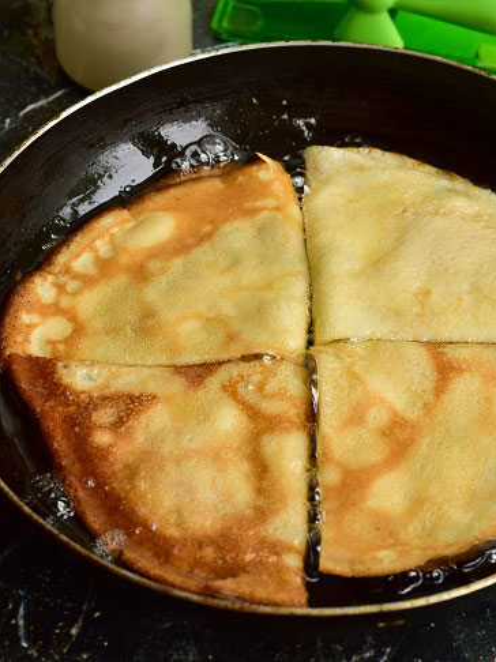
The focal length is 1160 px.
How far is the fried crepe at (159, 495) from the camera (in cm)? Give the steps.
Opposite edges: (10, 373), (308, 373)
Actual span ≈ 9.4 cm
Span in the image = 308 - 10 = 298 px
Distance = focal length * actual span / span in the image = 1160 * 9.4 / 298 = 36.6 cm
